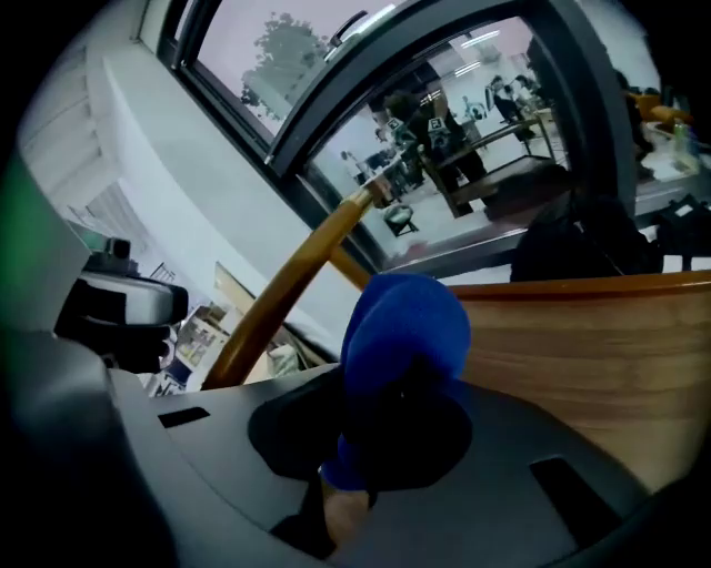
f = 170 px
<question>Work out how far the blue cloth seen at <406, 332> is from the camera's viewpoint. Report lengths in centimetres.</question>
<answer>8.2 centimeters</answer>
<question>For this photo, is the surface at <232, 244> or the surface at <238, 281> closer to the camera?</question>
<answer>the surface at <232, 244></answer>
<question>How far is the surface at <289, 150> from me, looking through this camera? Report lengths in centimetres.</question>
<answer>42.7 centimeters</answer>
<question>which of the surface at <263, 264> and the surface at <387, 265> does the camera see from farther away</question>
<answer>the surface at <387, 265></answer>
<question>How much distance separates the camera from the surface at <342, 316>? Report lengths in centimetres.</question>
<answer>64.6 centimeters</answer>
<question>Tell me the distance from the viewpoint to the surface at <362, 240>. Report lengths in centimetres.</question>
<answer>76.7 centimeters</answer>
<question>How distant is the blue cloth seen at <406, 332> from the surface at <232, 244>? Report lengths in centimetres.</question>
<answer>52.3 centimeters</answer>
